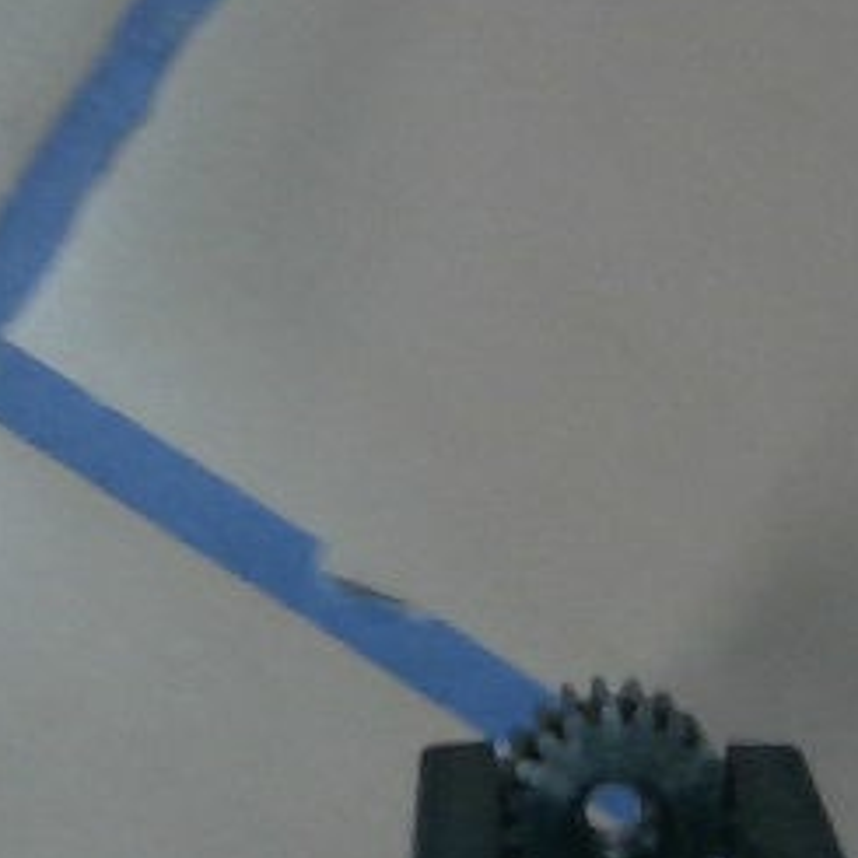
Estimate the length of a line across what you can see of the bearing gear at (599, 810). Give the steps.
Actual size: about 2.0 cm
Endpoints: (506, 810), (723, 810)
Apparent size = 723 - 506 = 217 px
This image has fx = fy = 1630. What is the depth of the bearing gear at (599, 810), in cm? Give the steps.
Depth = focal length * actual size / apparent size = 1630 * 2.0 / 217 = 15.0 cm
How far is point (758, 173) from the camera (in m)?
0.217
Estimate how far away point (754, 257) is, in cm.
21.8
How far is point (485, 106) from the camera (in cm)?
21.6
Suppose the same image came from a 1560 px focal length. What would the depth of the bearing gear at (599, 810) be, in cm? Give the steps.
Depth = focal length * actual size / apparent size = 1560 * 2.0 / 217 = 14.4 cm
